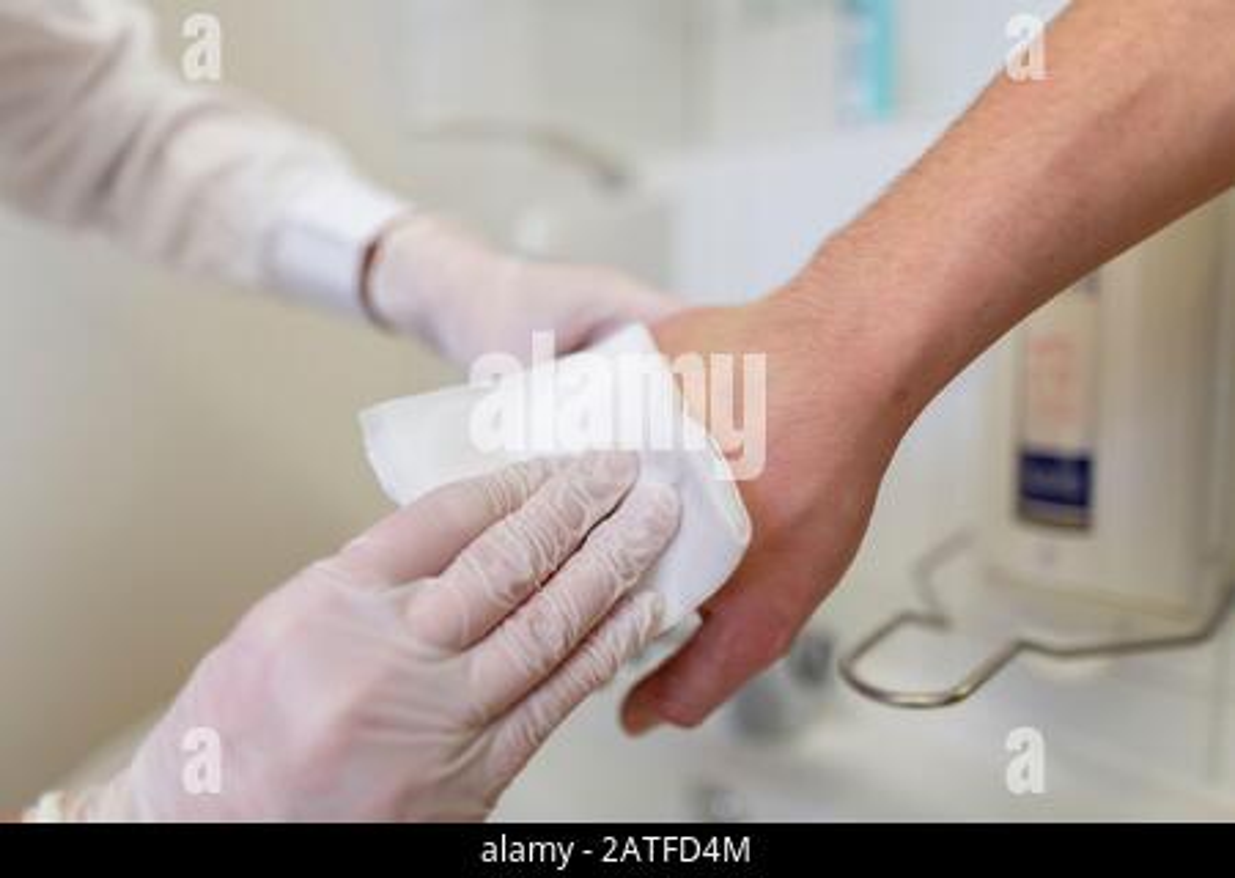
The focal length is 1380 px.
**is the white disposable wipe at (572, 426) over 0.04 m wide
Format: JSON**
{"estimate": true}

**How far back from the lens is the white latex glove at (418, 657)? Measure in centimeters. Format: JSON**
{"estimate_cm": 33.7}

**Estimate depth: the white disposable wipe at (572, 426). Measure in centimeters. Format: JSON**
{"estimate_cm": 37.9}

